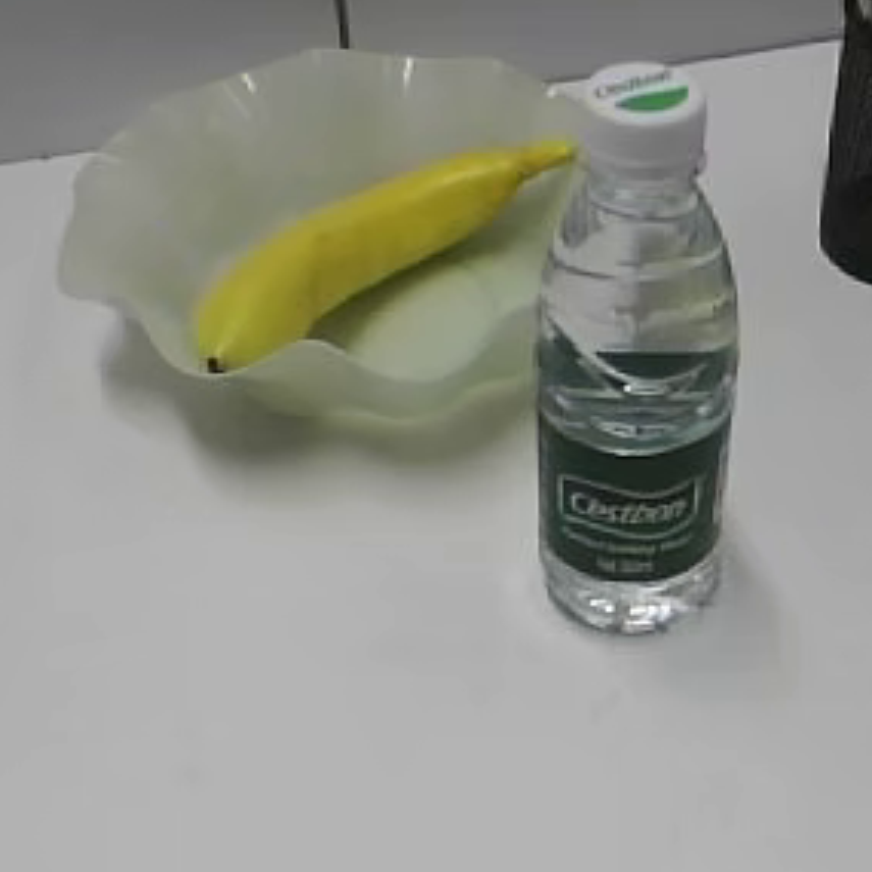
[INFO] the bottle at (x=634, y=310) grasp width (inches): 2.1
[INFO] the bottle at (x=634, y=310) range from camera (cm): 39.1
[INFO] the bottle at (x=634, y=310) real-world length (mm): 167
